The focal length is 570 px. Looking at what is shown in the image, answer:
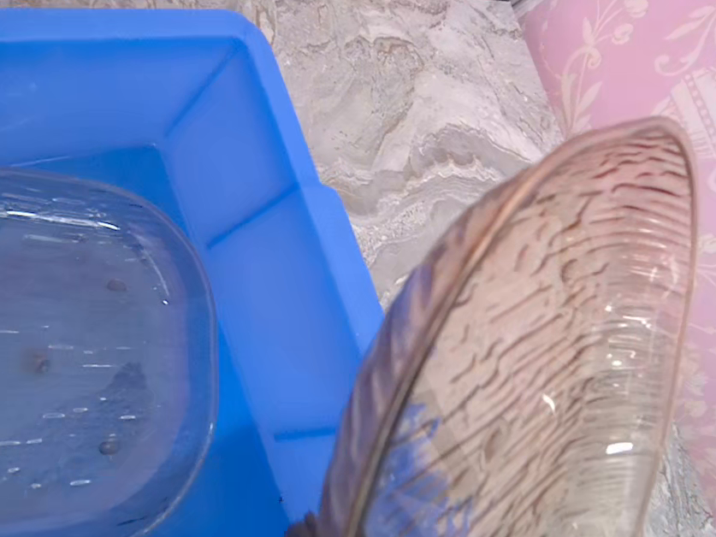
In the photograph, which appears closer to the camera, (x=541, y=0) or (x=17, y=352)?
(x=17, y=352)

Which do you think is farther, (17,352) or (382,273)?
(382,273)

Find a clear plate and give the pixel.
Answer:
[2, 374]

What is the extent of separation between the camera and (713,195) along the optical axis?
0.569m

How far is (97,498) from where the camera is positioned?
0.239m

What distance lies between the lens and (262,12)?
1.226ft

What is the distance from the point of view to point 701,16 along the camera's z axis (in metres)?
0.540

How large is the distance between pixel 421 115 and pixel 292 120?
23.9 cm

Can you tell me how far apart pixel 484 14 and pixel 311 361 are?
43.3cm

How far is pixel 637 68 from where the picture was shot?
58.8 centimetres

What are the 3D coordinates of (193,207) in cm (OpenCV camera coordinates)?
(-8.3, -3.0, 28.5)

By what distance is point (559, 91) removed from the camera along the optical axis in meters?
0.646

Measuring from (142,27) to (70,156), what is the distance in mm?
92

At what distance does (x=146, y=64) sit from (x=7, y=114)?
54 millimetres

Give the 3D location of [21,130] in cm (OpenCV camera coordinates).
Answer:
(-13.7, -5.3, 22.4)

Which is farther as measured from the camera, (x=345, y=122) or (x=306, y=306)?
(x=345, y=122)

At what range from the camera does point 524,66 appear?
58.0 cm

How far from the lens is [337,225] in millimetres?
237
